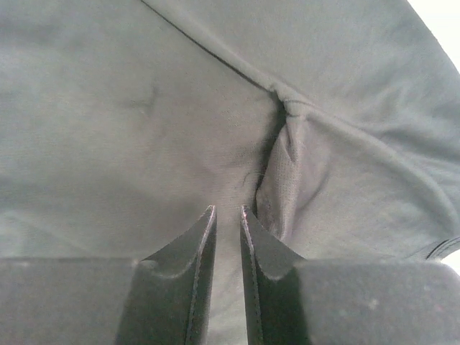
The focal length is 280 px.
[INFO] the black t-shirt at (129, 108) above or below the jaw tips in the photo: above
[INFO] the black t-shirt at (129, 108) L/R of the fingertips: left
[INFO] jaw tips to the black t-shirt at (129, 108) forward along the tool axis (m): 0.054
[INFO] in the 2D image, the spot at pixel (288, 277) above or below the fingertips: below
